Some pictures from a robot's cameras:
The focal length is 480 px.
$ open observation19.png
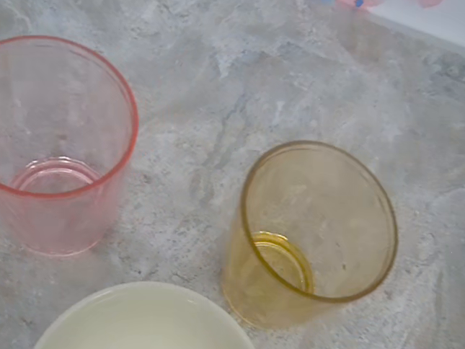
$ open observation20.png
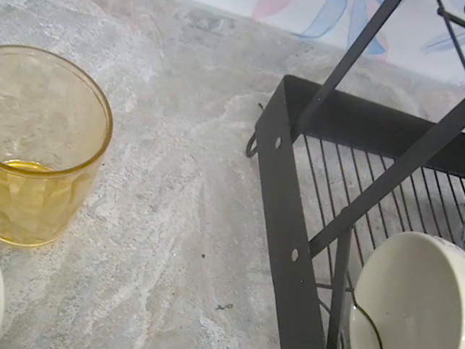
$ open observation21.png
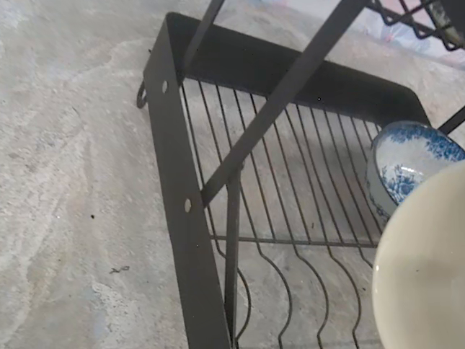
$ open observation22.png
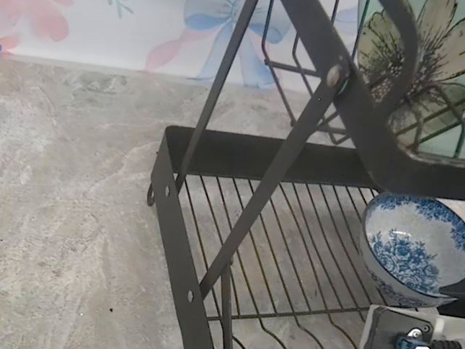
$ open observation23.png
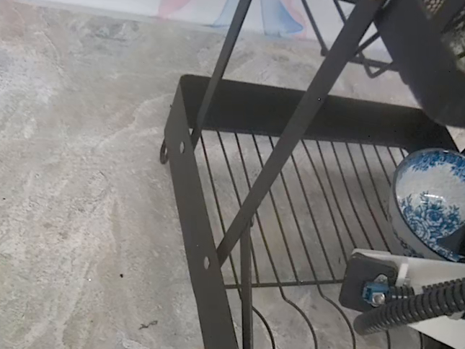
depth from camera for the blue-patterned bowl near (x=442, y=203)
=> about 45.3 cm
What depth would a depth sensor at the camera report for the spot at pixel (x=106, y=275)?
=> about 34.8 cm
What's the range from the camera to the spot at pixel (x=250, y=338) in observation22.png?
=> about 38.3 cm
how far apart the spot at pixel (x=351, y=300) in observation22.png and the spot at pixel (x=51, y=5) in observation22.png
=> about 41.4 cm
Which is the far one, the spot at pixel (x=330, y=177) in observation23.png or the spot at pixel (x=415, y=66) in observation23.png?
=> the spot at pixel (x=330, y=177) in observation23.png
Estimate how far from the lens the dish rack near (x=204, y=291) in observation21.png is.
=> about 27.7 cm
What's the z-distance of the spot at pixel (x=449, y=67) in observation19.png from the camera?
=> about 46.6 cm
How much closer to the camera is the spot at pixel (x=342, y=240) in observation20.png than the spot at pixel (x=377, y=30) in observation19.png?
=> 17.2 cm
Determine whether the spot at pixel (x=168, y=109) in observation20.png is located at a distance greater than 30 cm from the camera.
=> yes
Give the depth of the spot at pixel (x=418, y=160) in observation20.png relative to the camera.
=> about 24.5 cm
